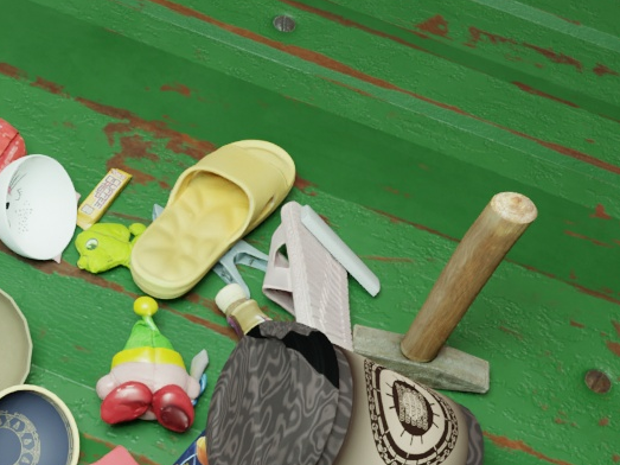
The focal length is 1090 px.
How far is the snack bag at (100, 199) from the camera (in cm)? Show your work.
Opposite edges: (125, 171), (77, 226)
Actual size ≈ 8.5 cm
Size in pixels = √((125 - 77)² + (226 - 171)²) = 73 px
Distance = focal length × actual size / size in pixels = 1090 × 8.5 / 73 = 126.9 cm
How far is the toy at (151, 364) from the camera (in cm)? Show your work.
Opposite edges: (147, 295), (147, 419)
Actual size ≈ 12.9 cm
Size in pixels = 419 - 295 = 124 px
Distance = focal length × actual size / size in pixels = 1090 × 12.9 / 124 = 113.4 cm
